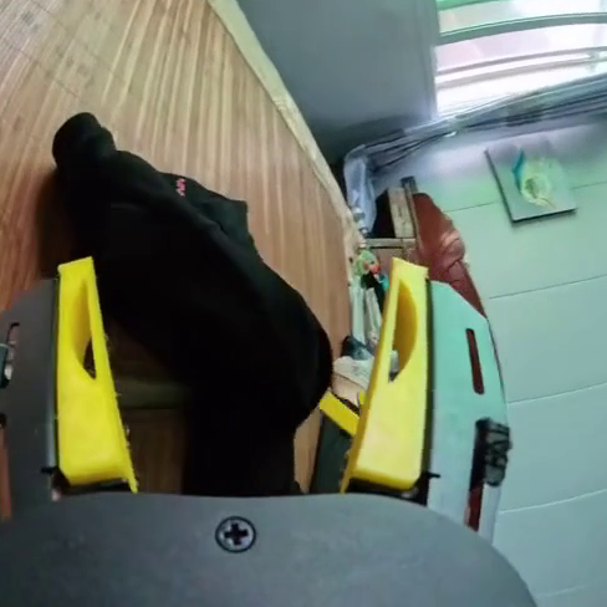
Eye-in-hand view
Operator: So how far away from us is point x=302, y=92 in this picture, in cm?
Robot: roughly 163.5 centimetres
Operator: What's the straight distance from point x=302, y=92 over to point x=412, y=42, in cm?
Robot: roughly 63.7 centimetres
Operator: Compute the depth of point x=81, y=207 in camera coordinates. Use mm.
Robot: roughly 189 millimetres
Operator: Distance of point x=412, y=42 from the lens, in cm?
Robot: roughly 142.0 centimetres
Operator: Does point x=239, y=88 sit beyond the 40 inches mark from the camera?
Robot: nope
